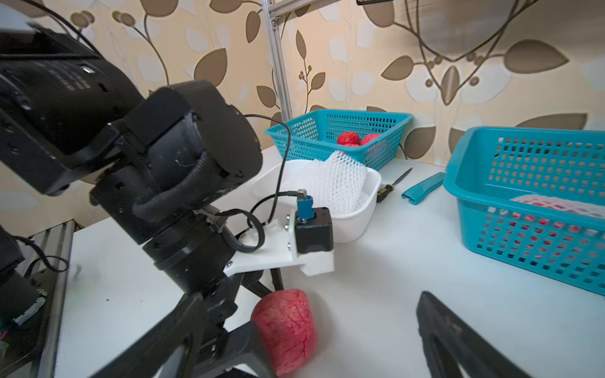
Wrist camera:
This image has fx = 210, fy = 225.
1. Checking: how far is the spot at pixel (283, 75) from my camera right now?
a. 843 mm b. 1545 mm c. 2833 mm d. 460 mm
a.
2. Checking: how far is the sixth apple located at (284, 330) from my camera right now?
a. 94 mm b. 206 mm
b.
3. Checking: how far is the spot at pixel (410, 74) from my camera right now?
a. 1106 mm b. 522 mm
b.
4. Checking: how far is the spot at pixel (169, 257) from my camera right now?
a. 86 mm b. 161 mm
b.
